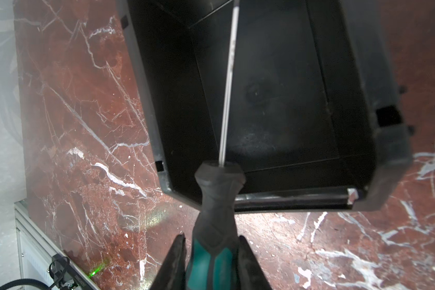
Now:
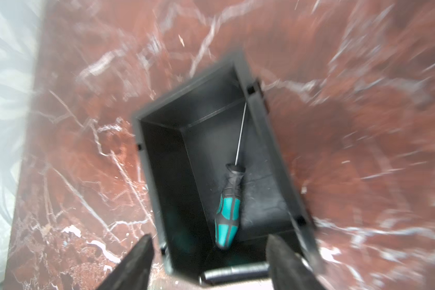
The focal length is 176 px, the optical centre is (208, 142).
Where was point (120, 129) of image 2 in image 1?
[113, 31]
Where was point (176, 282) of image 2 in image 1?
[180, 206]
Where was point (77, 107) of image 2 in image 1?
[63, 7]
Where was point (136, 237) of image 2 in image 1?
[139, 160]
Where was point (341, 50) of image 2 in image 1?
out of view
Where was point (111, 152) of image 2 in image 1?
[106, 63]
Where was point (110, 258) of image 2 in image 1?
[114, 180]
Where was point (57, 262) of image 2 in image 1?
[67, 182]
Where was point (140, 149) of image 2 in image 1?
[124, 25]
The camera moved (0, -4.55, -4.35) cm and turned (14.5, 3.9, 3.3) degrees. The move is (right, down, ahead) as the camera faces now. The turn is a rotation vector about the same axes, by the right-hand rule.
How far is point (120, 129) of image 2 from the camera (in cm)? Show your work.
Same point in image 1: (113, 31)
Lens distortion: small, but non-square pixels can throw off triangulation
Depth by eye ≈ 28.5 cm
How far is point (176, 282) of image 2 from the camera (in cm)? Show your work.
Same point in image 1: (180, 206)
Lens distortion: small, but non-square pixels can throw off triangulation
Depth by eye ≈ 23.1 cm
